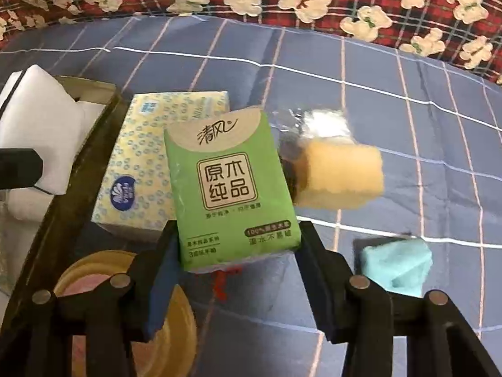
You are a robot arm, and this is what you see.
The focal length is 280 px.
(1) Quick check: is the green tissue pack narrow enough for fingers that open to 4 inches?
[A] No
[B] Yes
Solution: [B] Yes
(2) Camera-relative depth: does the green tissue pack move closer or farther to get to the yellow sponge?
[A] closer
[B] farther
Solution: [B] farther
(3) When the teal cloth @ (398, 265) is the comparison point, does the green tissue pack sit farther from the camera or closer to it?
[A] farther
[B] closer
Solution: [B] closer
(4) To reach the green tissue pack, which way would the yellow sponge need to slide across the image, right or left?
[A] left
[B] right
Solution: [A] left
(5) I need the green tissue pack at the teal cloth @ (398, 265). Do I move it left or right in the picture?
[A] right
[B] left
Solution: [A] right
